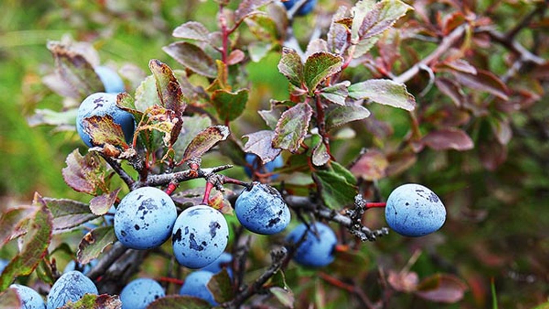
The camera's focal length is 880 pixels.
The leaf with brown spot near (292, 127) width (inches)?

0.3 in

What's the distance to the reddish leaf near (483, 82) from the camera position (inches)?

10.5 in

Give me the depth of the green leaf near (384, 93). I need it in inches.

8.2 in

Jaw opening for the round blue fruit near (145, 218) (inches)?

0.5 in

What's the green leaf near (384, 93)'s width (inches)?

0.2 in

